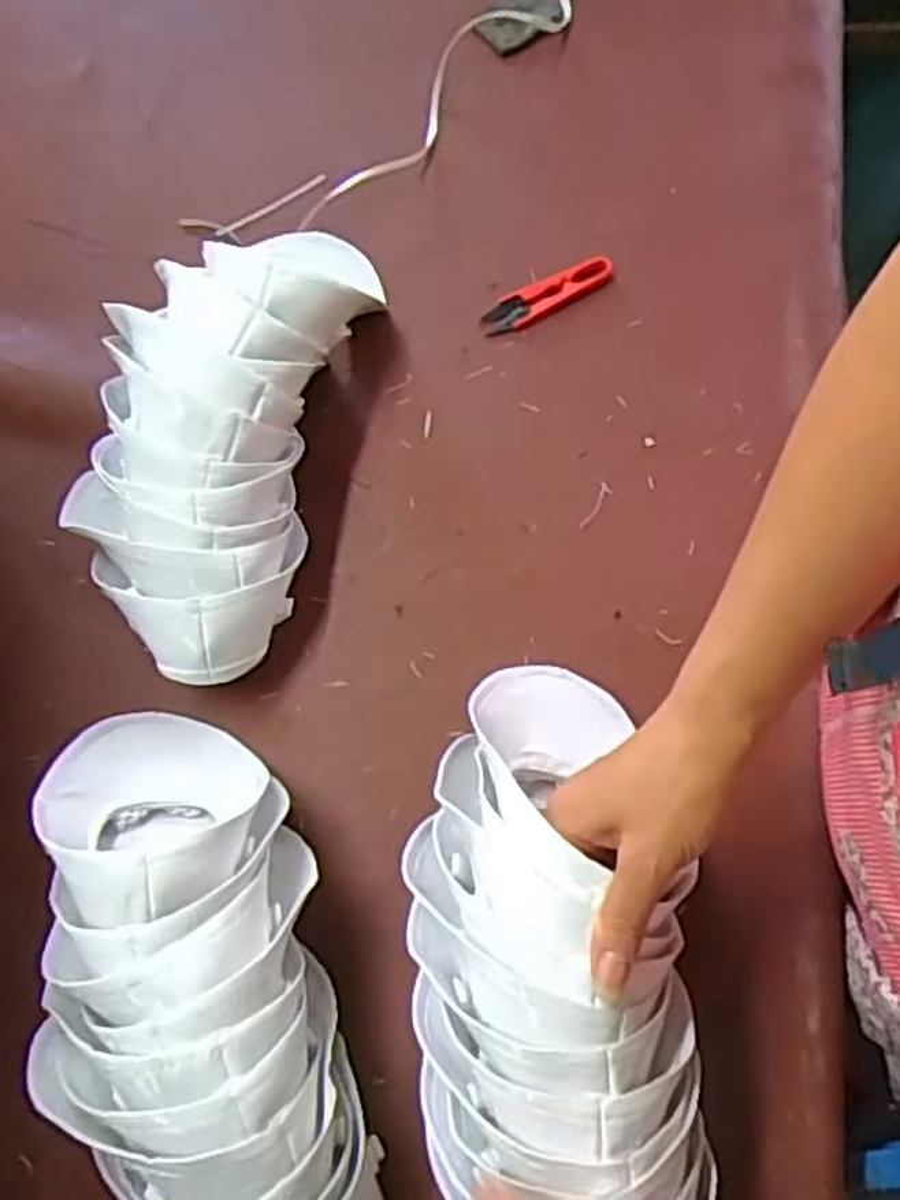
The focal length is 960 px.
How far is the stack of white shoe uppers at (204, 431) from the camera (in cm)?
61.8
